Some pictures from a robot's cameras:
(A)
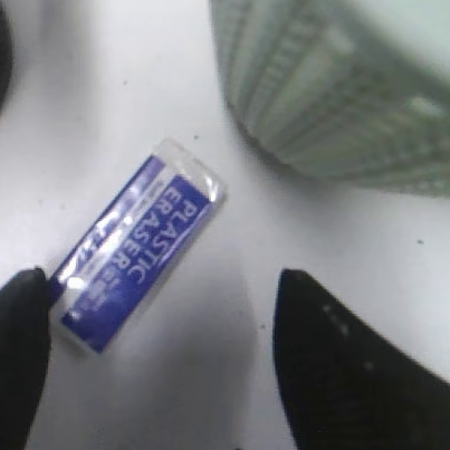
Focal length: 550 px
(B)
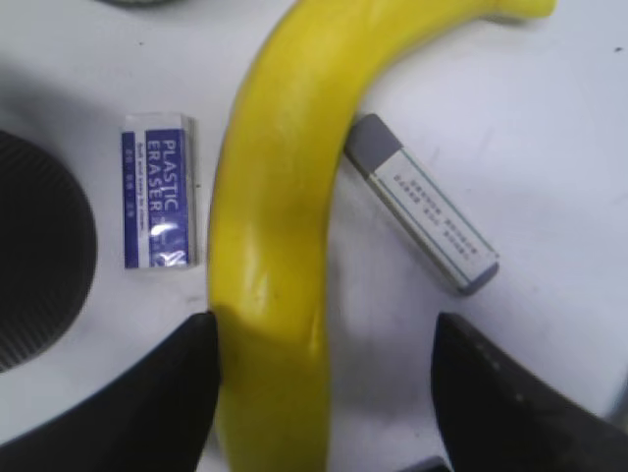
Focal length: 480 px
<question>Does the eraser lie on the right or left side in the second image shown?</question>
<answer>left</answer>
